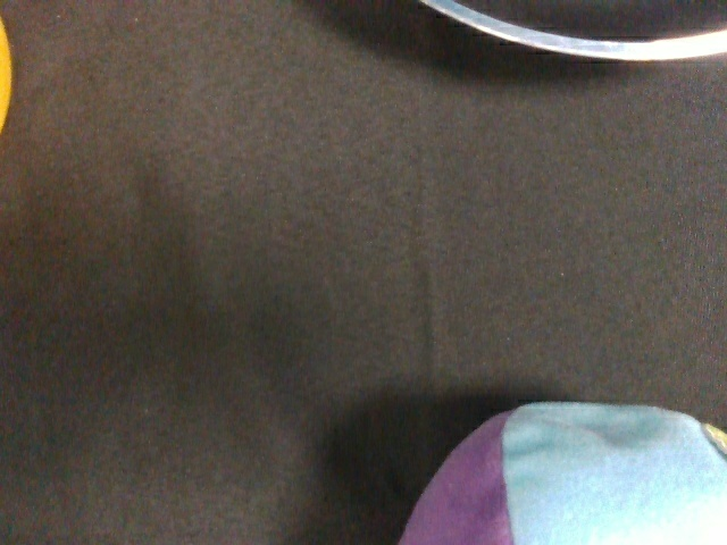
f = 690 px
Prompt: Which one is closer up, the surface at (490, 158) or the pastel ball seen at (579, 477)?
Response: The pastel ball seen at (579, 477).

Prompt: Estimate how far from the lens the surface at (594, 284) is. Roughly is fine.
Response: ~230 mm.

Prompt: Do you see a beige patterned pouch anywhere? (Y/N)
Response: N.

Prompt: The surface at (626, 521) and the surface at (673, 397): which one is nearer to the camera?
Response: The surface at (626, 521).

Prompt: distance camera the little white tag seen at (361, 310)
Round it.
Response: Little white tag not found.

